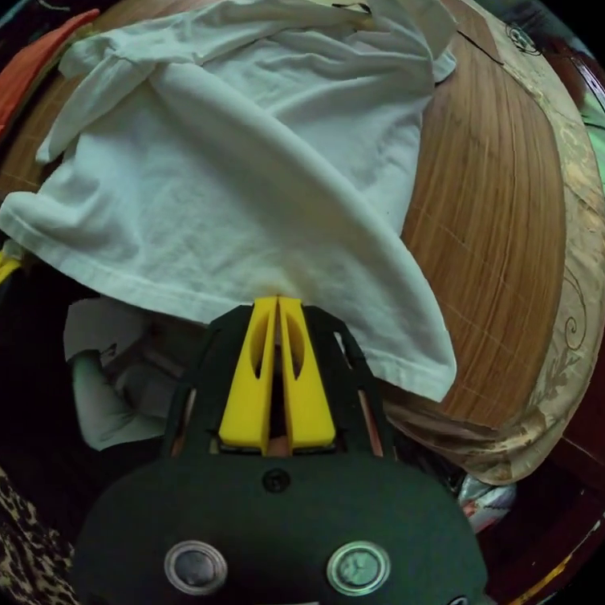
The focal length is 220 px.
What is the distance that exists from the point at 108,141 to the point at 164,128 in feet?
0.27

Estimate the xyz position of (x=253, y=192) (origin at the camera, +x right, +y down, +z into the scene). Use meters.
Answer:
(-0.050, -0.117, 0.219)

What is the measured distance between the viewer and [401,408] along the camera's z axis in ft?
0.88

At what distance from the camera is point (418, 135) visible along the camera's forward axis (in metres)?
0.24

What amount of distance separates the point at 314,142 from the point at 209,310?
0.735 ft

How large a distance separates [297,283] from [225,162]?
157 millimetres

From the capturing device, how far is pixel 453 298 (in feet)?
0.86

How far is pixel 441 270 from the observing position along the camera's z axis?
258mm

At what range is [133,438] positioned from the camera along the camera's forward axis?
34.4 cm

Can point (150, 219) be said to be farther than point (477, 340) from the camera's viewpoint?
No

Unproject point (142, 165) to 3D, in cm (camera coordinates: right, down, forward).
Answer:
(-18.4, -16.6, 19.3)

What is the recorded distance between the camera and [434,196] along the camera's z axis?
25.0 cm

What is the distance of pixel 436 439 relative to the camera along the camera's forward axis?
1.226 ft

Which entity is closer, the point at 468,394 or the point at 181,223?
the point at 181,223

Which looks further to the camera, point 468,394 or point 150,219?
point 468,394

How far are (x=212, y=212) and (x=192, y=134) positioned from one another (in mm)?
107

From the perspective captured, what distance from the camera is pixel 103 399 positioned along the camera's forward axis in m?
0.35

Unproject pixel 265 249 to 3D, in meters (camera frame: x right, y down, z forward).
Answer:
(-0.037, -0.055, 0.226)

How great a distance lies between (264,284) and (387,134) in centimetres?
25.0

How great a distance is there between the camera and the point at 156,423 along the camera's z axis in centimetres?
41.8

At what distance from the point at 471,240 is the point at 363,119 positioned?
0.21 meters
